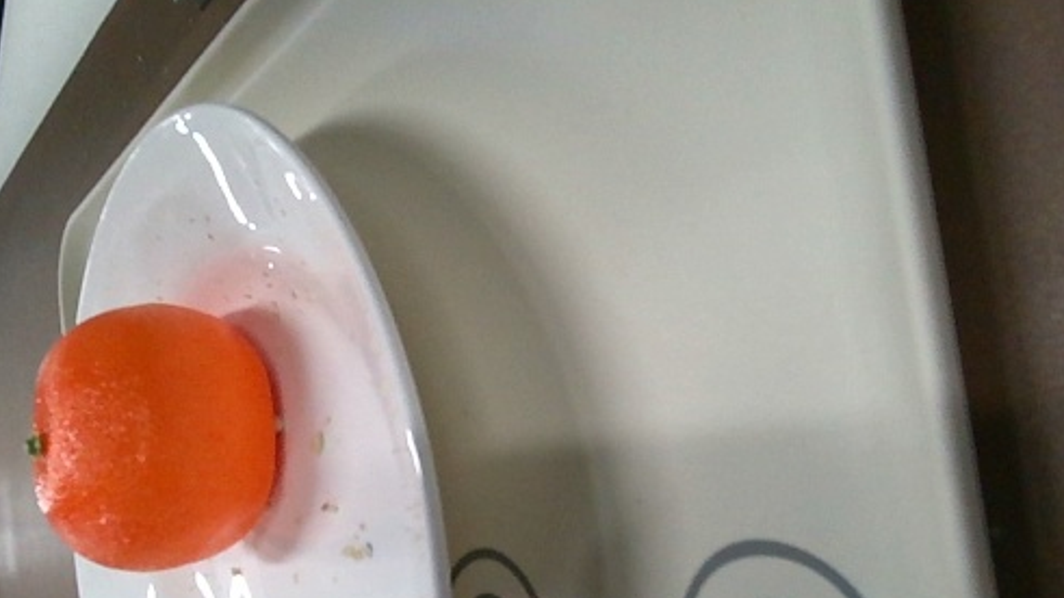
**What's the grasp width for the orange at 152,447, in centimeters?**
6.4cm

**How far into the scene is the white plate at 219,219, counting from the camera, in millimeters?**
231mm

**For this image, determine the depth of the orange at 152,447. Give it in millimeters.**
211mm

